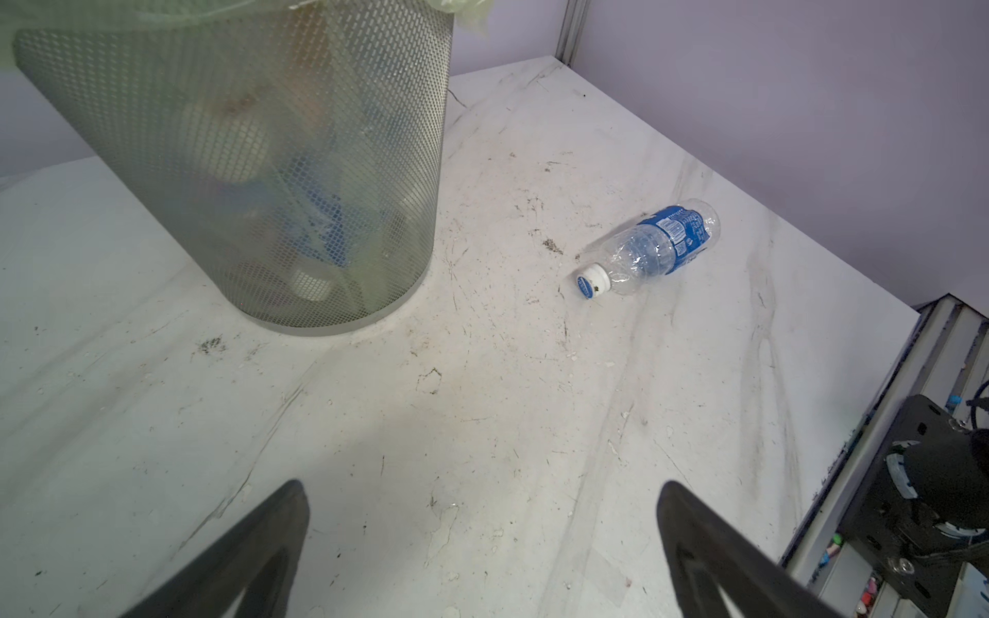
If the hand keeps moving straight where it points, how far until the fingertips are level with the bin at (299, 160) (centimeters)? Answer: Along the tool axis, the bin at (299, 160) sits beyond the tool tip by 13.6 cm.
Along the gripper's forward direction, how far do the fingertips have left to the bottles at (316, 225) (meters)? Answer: Only counting the approach direction, the bottles at (316, 225) is forward of the fingertip plane by 0.160 m.
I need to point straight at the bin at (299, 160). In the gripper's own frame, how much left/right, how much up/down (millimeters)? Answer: The sideways and vertical offset from the gripper's axis to the bin at (299, 160) is 100 mm to the left and 68 mm up.
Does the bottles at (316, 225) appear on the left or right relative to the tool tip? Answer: From the hand's current position, the bottles at (316, 225) is to the left.
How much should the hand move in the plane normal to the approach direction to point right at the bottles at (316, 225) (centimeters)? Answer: The sideways and vertical offset from the gripper's axis to the bottles at (316, 225) is 11.0 cm to the left and 2.9 cm up.
